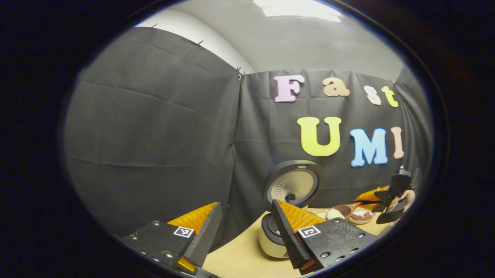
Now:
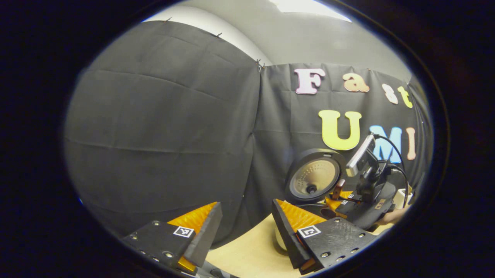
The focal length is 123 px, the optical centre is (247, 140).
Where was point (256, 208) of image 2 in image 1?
[242, 216]
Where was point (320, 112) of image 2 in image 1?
[299, 120]
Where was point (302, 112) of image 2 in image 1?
[282, 121]
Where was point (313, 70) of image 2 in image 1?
[293, 76]
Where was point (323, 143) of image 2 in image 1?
[303, 150]
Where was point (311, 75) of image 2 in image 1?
[290, 82]
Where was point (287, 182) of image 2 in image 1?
[264, 193]
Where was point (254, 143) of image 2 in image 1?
[234, 153]
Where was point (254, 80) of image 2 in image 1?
[233, 90]
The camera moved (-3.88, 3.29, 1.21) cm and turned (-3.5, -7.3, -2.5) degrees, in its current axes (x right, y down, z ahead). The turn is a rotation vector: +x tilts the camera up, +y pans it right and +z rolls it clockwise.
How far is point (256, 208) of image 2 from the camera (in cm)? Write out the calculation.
Same point in image 1: (242, 216)
Lens distortion: too large to triangulate
Depth ≈ 99.8 cm
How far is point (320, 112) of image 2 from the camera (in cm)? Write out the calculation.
Same point in image 1: (299, 120)
Lens distortion: too large to triangulate
Depth ≈ 83.4 cm
